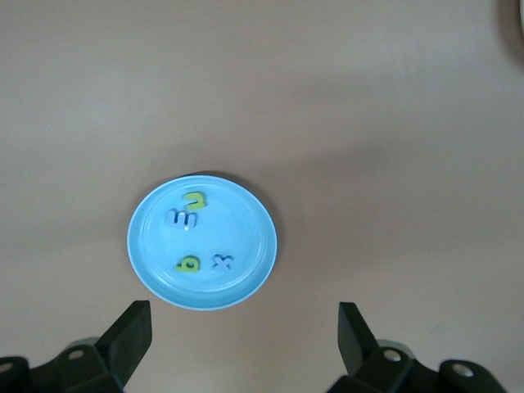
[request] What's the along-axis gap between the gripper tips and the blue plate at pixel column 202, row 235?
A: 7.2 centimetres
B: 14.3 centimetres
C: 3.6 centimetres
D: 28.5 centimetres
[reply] D: 28.5 centimetres
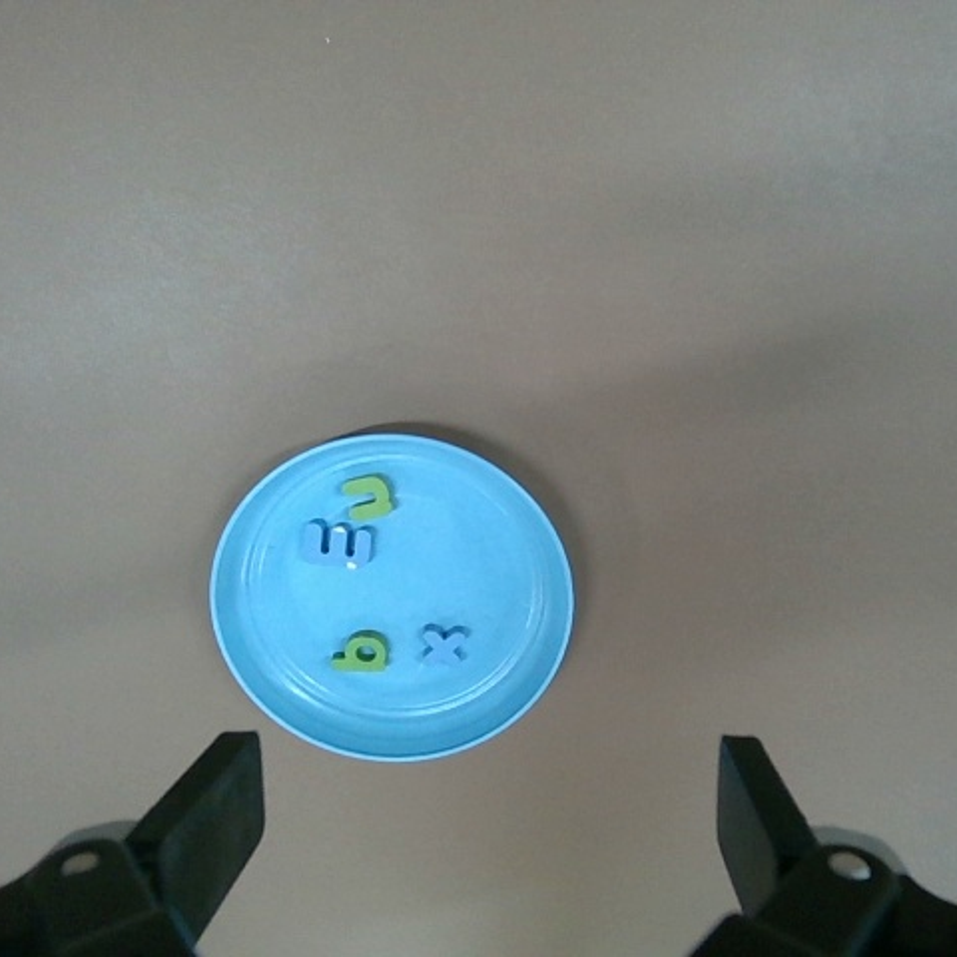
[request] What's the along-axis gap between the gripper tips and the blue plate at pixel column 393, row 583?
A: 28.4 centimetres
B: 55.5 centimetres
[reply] A: 28.4 centimetres
